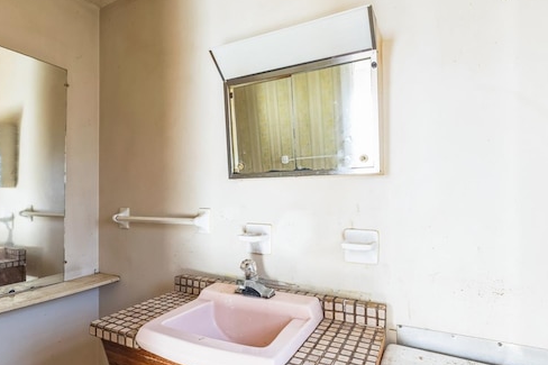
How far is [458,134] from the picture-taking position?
0.87 m

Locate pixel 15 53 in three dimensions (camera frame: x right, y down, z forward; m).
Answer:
(-1.08, -0.53, 1.24)

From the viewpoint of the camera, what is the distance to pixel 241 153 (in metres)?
1.14

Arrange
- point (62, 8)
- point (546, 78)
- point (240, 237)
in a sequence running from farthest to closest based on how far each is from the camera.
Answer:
point (62, 8) → point (240, 237) → point (546, 78)

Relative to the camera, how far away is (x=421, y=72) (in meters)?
0.91

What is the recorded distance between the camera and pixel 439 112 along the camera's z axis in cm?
89

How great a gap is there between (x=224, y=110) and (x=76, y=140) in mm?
834

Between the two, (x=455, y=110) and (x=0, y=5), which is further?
(x=0, y=5)

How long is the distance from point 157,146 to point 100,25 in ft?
2.61

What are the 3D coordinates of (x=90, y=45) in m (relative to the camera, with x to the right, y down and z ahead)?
(-0.95, -0.71, 1.56)

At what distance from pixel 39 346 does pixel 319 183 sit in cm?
140

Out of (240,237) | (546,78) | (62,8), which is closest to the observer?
(546,78)

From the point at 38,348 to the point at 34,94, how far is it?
111cm

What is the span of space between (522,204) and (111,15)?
188 centimetres

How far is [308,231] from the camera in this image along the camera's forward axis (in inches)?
41.1

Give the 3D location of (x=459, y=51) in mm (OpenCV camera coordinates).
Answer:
(511, -361, 880)

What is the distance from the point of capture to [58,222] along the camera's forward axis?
4.51 ft

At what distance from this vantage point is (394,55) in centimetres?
94

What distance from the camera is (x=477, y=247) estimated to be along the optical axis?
84cm

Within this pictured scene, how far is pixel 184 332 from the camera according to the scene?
742 millimetres

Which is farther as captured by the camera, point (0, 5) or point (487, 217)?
point (0, 5)

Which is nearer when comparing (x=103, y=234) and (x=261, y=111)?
(x=261, y=111)

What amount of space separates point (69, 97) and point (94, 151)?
0.91ft
